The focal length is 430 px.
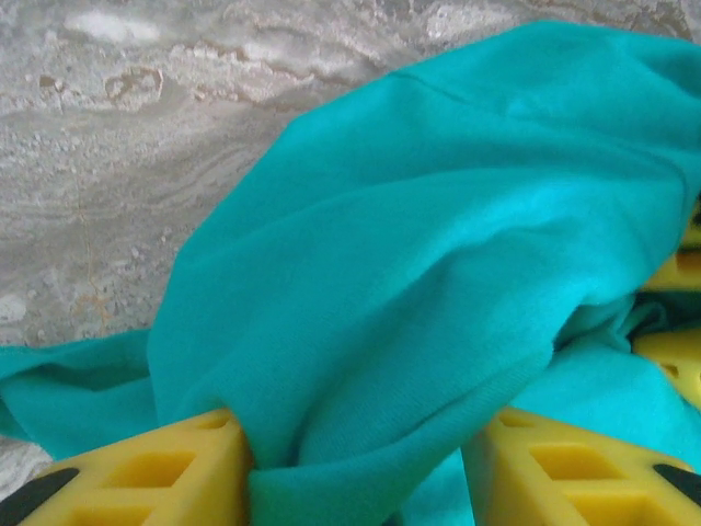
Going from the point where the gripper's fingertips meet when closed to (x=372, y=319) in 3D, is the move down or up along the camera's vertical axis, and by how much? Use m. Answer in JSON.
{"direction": "up", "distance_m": 0.025}

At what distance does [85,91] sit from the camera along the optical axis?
0.163 m

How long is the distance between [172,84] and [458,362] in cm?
16.2

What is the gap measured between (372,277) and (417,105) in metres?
0.096

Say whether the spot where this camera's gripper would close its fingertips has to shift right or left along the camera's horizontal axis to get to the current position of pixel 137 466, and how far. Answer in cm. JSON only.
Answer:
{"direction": "left", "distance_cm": 3.7}

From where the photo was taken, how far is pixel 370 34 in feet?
0.642

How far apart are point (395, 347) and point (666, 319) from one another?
0.457ft

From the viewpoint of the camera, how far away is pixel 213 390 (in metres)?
0.082

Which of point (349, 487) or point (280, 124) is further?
point (280, 124)

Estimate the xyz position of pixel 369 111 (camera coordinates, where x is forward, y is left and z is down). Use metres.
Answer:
(0.158, -0.005, -0.056)

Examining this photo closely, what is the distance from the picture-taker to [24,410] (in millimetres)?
132

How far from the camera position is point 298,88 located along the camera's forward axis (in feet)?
0.603

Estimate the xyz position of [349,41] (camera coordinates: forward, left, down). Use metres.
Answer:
(0.193, 0.003, -0.100)

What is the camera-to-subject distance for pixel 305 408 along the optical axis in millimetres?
76

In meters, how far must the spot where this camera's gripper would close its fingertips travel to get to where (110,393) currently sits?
0.090

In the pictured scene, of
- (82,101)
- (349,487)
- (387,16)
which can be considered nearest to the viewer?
(349,487)

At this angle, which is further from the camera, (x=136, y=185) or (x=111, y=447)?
(x=136, y=185)

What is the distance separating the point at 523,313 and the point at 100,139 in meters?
0.164

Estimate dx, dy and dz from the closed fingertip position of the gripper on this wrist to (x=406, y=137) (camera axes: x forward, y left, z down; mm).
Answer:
(54, -16, -78)

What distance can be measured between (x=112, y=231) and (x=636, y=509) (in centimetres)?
17.0

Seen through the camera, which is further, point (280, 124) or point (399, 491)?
point (280, 124)

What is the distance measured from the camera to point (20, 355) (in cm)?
13.6

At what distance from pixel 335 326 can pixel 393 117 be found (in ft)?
0.328

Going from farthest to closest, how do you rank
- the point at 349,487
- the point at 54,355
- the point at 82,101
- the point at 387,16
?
the point at 387,16
the point at 82,101
the point at 54,355
the point at 349,487

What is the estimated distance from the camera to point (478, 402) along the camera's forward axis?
0.069 metres

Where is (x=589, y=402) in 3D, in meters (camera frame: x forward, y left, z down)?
(0.122, -0.067, 0.040)

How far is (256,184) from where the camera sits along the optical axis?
146 mm
